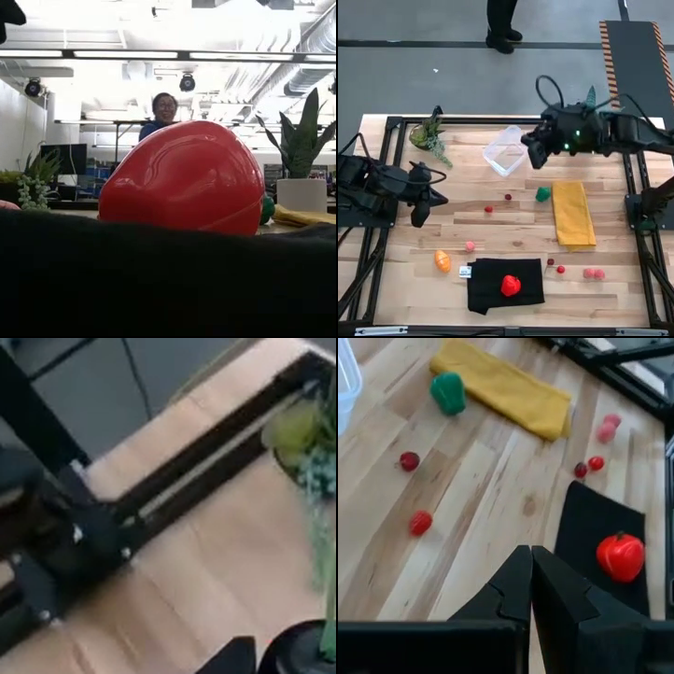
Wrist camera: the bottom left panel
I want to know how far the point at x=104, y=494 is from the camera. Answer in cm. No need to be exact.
76cm.
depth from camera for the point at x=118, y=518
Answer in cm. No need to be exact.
69cm.
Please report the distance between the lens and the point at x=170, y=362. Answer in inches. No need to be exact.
99in.
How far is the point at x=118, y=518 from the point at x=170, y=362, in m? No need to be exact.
1.93m.
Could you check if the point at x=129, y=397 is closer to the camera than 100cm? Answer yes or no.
No.
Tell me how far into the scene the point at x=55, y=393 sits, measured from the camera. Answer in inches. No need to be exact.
107in.
